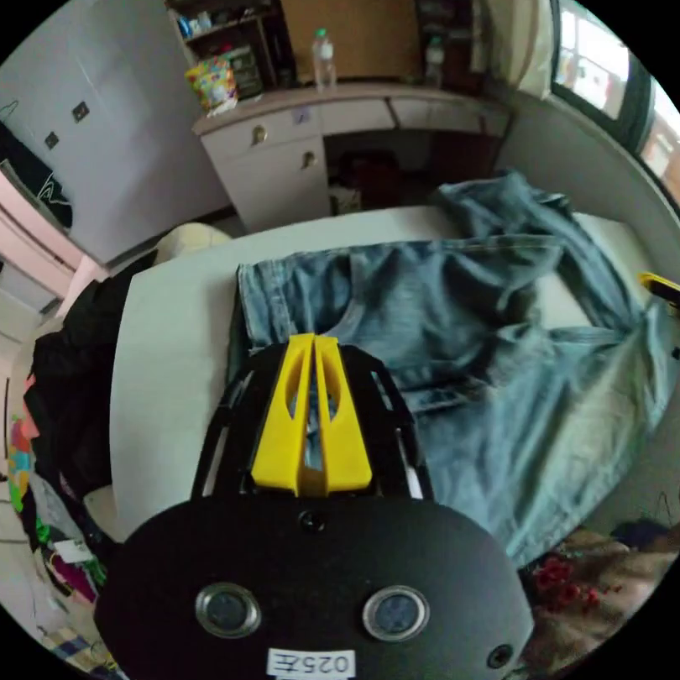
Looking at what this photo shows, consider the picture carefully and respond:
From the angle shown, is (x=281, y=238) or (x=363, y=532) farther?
(x=281, y=238)

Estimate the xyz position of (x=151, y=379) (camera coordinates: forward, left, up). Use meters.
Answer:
(0.225, 0.228, -0.048)

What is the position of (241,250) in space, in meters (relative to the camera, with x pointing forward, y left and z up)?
(0.286, 0.133, 0.122)

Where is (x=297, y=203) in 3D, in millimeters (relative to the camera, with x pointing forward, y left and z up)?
(942, 185, 617)

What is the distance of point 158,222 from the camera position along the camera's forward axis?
3.857ft

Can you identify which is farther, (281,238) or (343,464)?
(281,238)

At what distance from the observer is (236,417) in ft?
0.245

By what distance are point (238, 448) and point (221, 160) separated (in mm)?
972

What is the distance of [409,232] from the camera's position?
11.45 inches

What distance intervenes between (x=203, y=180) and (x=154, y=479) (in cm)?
152.7

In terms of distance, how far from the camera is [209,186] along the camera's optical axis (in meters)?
1.104

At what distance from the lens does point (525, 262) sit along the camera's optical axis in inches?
9.09

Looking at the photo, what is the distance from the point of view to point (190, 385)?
224 mm

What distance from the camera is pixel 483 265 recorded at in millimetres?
242

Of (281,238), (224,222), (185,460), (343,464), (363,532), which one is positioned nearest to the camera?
(363,532)

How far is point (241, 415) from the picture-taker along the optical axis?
76 mm

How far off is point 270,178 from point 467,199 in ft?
2.656

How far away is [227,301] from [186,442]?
0.553 feet

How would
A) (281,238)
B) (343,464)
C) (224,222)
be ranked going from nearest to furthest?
(343,464), (281,238), (224,222)

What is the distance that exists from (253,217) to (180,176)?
2.148 feet

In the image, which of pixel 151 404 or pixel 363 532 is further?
pixel 151 404

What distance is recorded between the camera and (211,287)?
0.876 ft

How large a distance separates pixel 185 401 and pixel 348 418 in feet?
0.741
